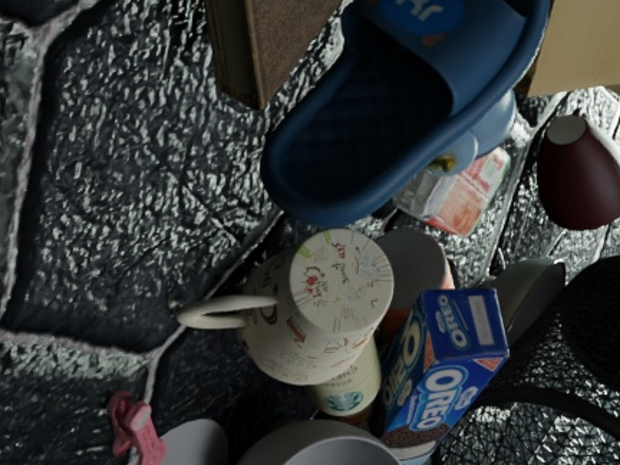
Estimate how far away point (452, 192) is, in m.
0.950
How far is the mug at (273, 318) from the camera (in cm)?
74.1
